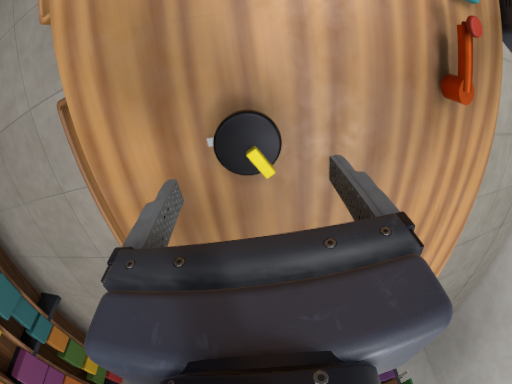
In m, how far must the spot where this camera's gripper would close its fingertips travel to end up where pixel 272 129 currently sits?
0.070

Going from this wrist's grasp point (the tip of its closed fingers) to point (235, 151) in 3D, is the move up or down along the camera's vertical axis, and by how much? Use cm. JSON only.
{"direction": "up", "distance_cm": 3.0}

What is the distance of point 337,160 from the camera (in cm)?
14.8

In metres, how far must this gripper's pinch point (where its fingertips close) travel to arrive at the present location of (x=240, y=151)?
0.066

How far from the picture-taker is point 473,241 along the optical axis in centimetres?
167.9

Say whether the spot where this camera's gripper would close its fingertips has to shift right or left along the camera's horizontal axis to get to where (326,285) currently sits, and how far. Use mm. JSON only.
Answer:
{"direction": "right", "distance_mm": 21}

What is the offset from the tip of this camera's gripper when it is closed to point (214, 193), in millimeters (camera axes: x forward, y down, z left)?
(121, 12, 51)

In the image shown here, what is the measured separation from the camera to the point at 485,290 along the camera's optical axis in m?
2.178

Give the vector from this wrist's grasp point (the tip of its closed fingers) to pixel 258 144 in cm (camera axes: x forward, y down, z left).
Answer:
(5.4, -3.6, -0.4)

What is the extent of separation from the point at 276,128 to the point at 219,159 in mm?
64

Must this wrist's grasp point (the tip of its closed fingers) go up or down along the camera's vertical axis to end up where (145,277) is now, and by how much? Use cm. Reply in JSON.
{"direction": "down", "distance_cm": 3.8}

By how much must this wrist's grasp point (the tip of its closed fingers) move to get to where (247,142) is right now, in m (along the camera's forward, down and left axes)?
(0.052, -0.038, 0.007)

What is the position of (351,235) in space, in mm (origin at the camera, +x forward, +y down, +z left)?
(71, 15, -32)

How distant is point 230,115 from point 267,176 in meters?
0.070

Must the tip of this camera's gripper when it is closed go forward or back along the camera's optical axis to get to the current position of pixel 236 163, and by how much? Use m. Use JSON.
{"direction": "forward", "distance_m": 0.063}

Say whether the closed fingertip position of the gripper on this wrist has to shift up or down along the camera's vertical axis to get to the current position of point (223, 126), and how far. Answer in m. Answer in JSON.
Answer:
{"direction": "up", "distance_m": 0.052}

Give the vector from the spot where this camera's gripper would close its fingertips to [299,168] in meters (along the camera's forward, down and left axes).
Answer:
(0.109, -0.019, -0.054)

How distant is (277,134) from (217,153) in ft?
0.201

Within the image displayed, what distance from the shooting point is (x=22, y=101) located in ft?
2.611

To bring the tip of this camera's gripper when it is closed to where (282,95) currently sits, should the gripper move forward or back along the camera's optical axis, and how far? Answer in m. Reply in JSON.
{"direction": "forward", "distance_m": 0.062}
